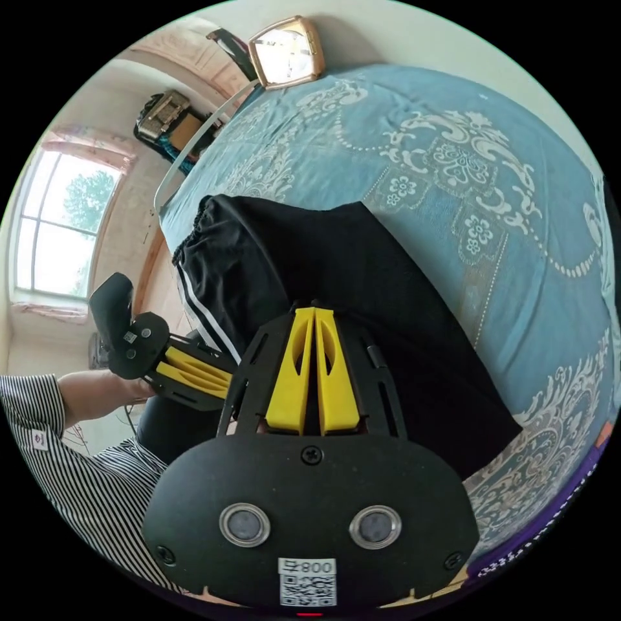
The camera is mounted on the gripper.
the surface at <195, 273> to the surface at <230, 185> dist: 11.3 inches
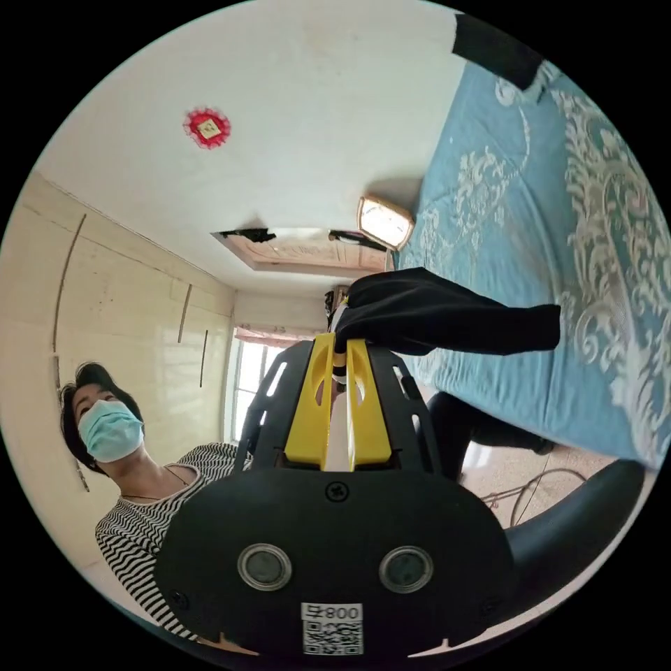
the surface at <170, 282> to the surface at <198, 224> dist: 57.9 inches
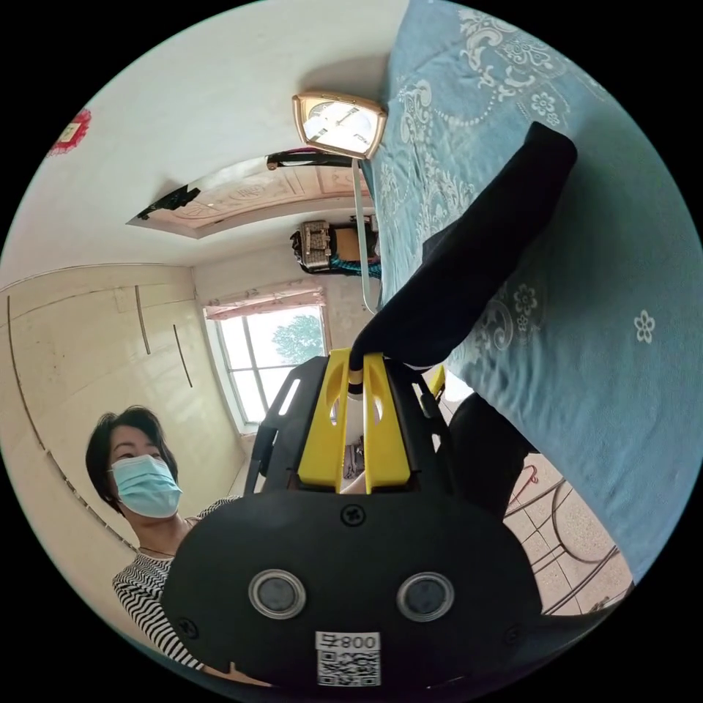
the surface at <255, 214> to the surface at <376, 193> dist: 69.5 inches
